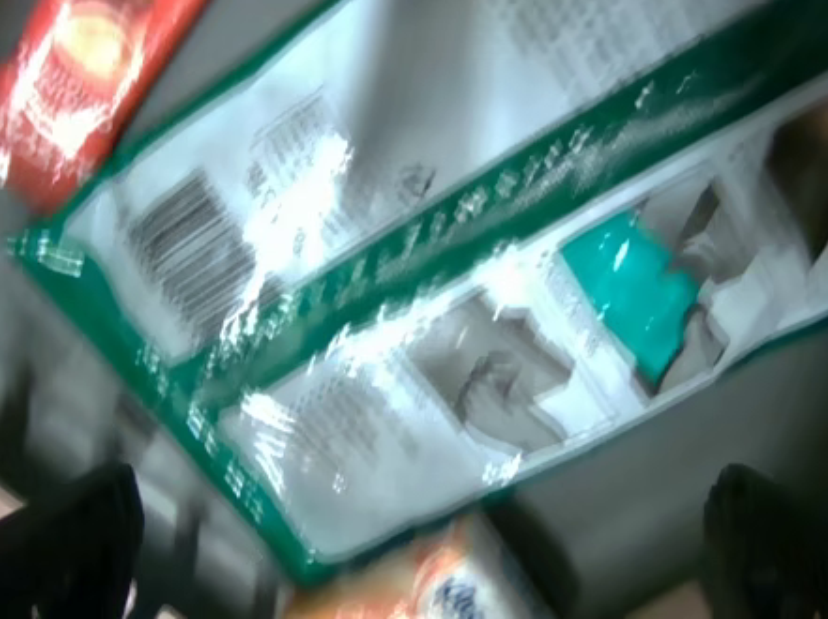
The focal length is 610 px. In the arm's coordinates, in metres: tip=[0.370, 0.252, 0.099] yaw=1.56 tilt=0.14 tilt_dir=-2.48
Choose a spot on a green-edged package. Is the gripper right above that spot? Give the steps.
Green-edged package: pixel (577, 158)
Where the gripper would land: (437, 326)
Offset right in the picture ≈ 0.031 m
Offset up in the picture ≈ 0.043 m
Picture right, in the arm's axes = (cos(yaw), sin(yaw)) = (cos(1.56), sin(1.56)) = (0.011, 1.000)
Picture up, in the arm's axes = (-sin(yaw), cos(yaw)) = (-1.000, 0.011)
Move = offset right × picture right + offset up × picture up = 0.031 × (0.011, 1.000) + 0.043 × (-1.000, 0.011) = (-0.043, 0.031) m
Target = tip + move = (0.370, 0.252) + (-0.043, 0.031) = (0.327, 0.283) m
Length of the move = √((-0.043)² + 0.031²) = 0.053 m
Lined up (within 0.02 m)? 0.053 ≥ 0.02, so no
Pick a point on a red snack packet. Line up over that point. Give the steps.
Red snack packet: pixel (30, 137)
Where the gripper would land: (437, 326)
Offset right in the picture ≈ -0.104 m
Offset up in the picture ≈ 0.046 m
Picture right, in the arm's axes = (cos(yaw), sin(yaw)) = (cos(1.56), sin(1.56)) = (0.011, 1.000)
Picture up, in the arm's axes = (-sin(yaw), cos(yaw)) = (-1.000, 0.011)
Move = offset right × picture right + offset up × picture up = -0.104 × (0.011, 1.000) + 0.046 × (-1.000, 0.011) = (-0.047, -0.103) m
Target = tip + move = (0.370, 0.252) + (-0.047, -0.103) = (0.323, 0.149) m
Length of the move = √((-0.047)² + (-0.103)²) = 0.113 m
Already lined up (within 0.02 m)? 0.113 ≥ 0.02, so no
